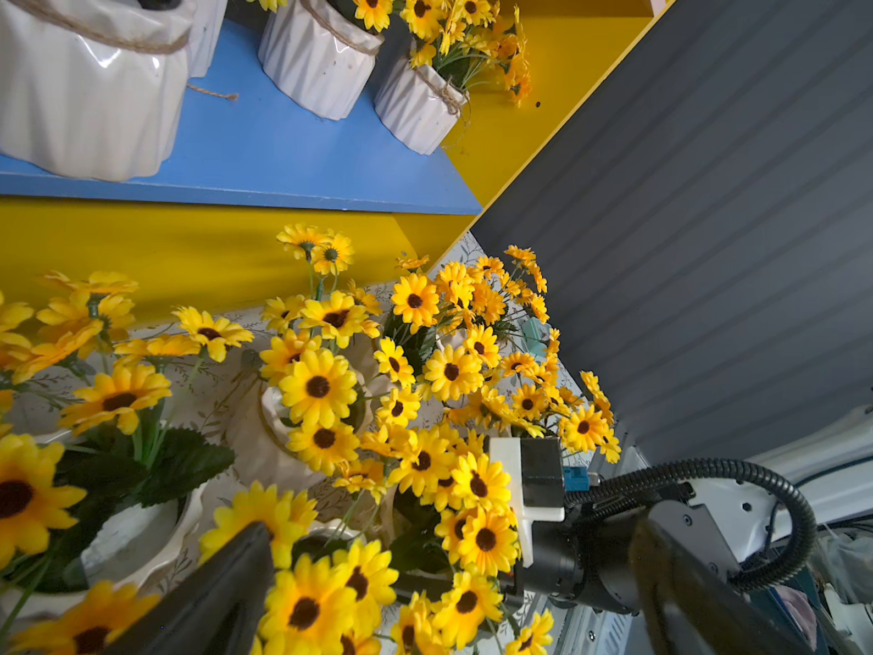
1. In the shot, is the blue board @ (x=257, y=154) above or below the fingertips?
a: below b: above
b: above
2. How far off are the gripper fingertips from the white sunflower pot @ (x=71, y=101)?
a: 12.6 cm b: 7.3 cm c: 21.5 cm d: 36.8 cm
c: 21.5 cm
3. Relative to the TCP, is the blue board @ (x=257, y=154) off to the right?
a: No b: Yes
a: No
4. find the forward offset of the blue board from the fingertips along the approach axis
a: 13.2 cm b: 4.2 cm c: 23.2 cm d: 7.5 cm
c: 23.2 cm
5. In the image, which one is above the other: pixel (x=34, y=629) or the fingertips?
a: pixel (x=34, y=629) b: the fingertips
b: the fingertips
